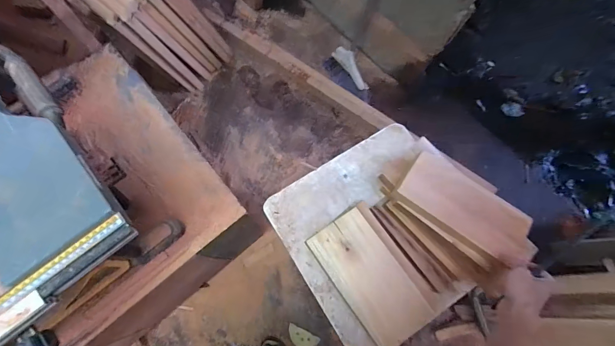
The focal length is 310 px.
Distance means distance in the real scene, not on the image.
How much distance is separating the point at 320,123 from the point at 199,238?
892mm

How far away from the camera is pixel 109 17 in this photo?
90.0 centimetres

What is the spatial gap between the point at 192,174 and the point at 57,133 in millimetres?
340

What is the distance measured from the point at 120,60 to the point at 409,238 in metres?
0.933

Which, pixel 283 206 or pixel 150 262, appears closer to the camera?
pixel 150 262

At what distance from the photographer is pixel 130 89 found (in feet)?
2.723

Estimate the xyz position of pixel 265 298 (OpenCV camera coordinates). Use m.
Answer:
(-0.169, 0.499, 1.237)

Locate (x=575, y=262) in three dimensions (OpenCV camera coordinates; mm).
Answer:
(991, 330, 1187)

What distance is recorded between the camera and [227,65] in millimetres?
1531

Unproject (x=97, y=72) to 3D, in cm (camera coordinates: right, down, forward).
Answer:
(-57.8, -27.7, 83.2)

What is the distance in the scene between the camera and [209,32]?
133.7cm

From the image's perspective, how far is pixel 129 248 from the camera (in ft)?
2.087

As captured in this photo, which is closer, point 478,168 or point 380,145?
point 380,145

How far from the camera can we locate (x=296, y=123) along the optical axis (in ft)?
4.785

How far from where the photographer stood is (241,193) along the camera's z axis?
132.8 cm

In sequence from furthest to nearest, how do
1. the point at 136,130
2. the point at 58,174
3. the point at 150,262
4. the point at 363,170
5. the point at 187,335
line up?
the point at 187,335 → the point at 363,170 → the point at 136,130 → the point at 150,262 → the point at 58,174

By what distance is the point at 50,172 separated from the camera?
41.4cm

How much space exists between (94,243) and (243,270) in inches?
35.15

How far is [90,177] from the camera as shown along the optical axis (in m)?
0.417

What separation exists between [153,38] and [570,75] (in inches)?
101.63

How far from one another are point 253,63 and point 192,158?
3.000 ft

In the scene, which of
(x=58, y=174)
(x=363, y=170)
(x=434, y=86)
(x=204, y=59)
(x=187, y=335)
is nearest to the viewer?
(x=58, y=174)

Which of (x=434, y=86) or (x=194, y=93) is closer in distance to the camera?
(x=194, y=93)
